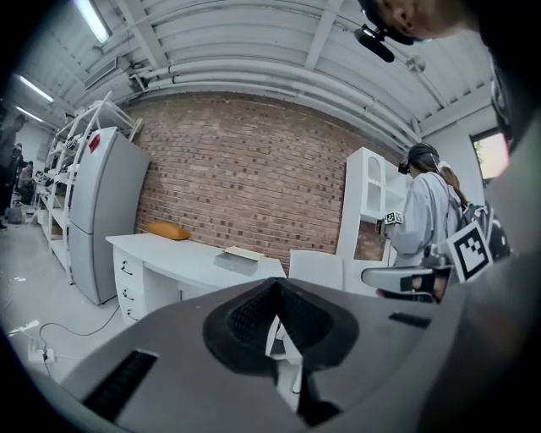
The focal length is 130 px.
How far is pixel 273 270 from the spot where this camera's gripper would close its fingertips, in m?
0.794

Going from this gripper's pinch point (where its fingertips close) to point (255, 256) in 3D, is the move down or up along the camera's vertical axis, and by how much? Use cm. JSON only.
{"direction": "down", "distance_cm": 22.3}

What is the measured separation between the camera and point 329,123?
1286mm

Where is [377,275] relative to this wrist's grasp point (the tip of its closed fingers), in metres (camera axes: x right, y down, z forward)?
(0.142, 0.032, 0.030)

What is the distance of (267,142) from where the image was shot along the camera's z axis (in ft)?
3.906

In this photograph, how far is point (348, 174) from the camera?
1.174 meters

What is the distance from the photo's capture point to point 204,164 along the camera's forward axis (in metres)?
1.116

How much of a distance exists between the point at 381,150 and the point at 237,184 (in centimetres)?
201.1

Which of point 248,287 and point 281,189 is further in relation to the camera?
point 281,189

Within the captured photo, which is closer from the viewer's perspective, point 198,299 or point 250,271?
point 198,299

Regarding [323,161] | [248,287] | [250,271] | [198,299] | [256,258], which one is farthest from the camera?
[323,161]

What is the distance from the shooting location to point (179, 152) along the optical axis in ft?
3.567

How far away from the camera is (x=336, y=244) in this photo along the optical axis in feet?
4.032

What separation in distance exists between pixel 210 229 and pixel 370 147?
2187 mm

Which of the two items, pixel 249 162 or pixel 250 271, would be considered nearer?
pixel 250 271

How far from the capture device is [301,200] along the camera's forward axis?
3.950 feet

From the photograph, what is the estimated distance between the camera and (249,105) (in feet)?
3.898

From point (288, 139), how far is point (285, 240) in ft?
3.387

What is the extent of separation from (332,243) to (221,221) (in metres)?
1.111

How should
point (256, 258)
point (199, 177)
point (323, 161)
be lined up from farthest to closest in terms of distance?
point (323, 161) > point (199, 177) > point (256, 258)

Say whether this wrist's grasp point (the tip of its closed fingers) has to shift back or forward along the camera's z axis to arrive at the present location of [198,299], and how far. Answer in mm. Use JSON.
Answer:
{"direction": "back", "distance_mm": 43}

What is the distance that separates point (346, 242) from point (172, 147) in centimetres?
200.0

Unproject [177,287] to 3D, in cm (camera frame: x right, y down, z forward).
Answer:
(-83.1, 63.7, 88.9)

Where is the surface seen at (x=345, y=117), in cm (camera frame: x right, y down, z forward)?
(93.3, -125.0, 124.4)

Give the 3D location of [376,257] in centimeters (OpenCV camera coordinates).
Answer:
(129.4, 52.1, 126.9)

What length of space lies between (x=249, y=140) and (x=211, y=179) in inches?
21.47

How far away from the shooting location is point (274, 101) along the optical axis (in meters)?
1.223
